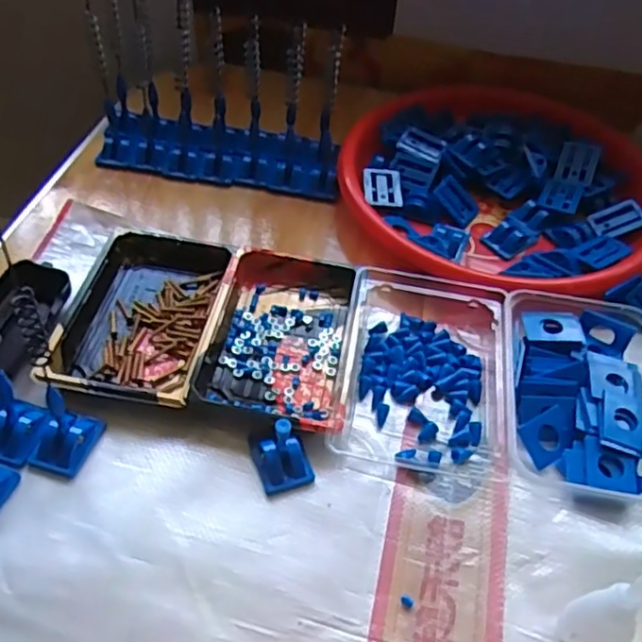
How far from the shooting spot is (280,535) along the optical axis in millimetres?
409

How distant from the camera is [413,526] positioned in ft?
1.370

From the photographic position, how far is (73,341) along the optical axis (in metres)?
0.495

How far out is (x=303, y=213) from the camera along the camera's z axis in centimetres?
62.8

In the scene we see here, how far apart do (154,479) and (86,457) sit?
1.92 inches

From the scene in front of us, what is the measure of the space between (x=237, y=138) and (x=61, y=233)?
200 millimetres

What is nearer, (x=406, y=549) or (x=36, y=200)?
(x=406, y=549)

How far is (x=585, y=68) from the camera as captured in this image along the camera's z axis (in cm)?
74.4

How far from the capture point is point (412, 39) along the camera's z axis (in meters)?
0.754

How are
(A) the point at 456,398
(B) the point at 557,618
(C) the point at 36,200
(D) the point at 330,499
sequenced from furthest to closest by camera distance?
(C) the point at 36,200
(A) the point at 456,398
(D) the point at 330,499
(B) the point at 557,618

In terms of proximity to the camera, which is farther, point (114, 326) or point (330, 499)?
point (114, 326)

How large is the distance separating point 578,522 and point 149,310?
34.6 centimetres

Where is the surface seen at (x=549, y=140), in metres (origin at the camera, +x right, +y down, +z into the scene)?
(0.231, -0.183, 0.665)

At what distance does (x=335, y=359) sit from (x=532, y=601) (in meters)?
0.212

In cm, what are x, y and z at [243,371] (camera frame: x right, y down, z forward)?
(-5.7, 3.7, 48.6)

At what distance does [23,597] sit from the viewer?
0.373m

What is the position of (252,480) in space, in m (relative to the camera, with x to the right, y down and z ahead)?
(-0.045, 0.105, 0.434)

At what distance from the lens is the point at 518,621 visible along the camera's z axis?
38.2 cm

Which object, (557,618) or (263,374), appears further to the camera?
(263,374)

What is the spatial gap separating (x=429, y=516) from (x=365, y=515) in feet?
0.134

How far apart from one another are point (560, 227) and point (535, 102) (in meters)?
0.185

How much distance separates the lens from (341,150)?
0.648m

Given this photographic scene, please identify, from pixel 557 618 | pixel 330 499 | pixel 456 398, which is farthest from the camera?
pixel 456 398
